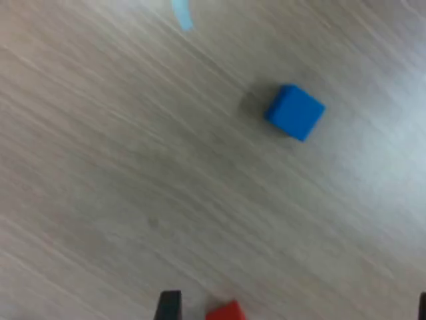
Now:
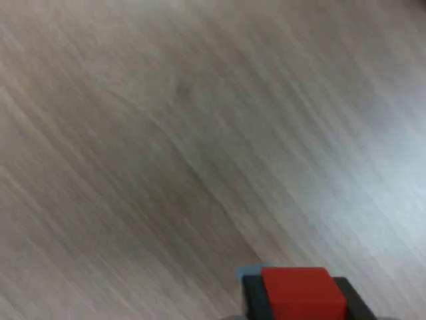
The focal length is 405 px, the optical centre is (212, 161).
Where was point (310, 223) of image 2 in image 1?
[251, 275]
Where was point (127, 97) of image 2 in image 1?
[121, 233]
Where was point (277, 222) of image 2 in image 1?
[231, 280]
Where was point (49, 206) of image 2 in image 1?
[93, 303]
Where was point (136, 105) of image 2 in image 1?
[127, 236]
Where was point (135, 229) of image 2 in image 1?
[146, 305]
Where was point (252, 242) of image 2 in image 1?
[219, 295]
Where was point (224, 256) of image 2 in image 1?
[204, 307]
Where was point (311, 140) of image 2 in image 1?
[238, 228]
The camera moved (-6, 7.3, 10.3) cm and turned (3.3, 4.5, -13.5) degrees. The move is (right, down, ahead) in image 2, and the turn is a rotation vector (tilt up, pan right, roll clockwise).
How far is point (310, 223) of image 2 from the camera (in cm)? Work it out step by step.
In image 1: (251, 275)
Lens distortion: small
Corrected for the turn = (251, 275) rotated by (-3.3, -4.5, 13.5) degrees = (189, 303)
Parallax in x = 189 − 310 = -121 px
Pixels from centre = 189 − 212 = -23 px
Depth = (focal length × move right − pixels from centre × move ahead) ÷ parallax = (405 × (-6) − (-23) × 10.3) ÷ (-121) = (-2430 − (-236.9)) ÷ (-121) = -2193.1 ÷ (-121) = 18.1 cm
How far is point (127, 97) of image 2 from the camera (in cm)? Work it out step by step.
In image 1: (121, 233)
Lens distortion: small
Corrected for the turn = (121, 233) rotated by (-3.3, -4.5, 13.5) degrees = (68, 231)
Parallax in y = 231 − 97 = 134 px
Pixels from centre = 231 − 161 = 70 px
Depth = (focal length × move down − pixels from centre × move ahead) ÷ parallax = (405 × 7.3 − 70 × 10.3) ÷ 134 = (2956.5 − 721) ÷ 134 = 2235.5 ÷ 134 = 16.7 cm
